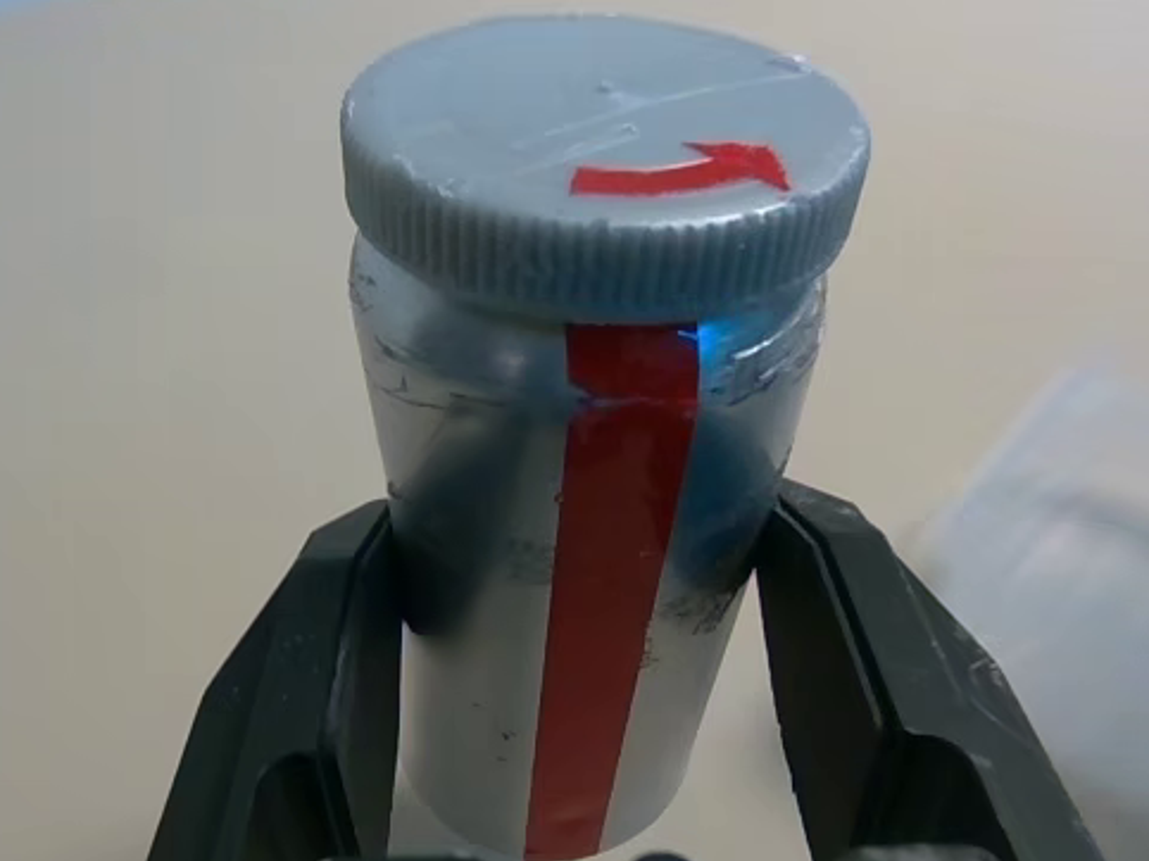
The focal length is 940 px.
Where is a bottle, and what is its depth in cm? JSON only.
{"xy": [605, 203], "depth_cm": 7.3}
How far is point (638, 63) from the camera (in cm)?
9.1
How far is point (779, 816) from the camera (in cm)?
19.6
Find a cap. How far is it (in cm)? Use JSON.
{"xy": [562, 167], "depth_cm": 7.6}
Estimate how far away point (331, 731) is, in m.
0.083
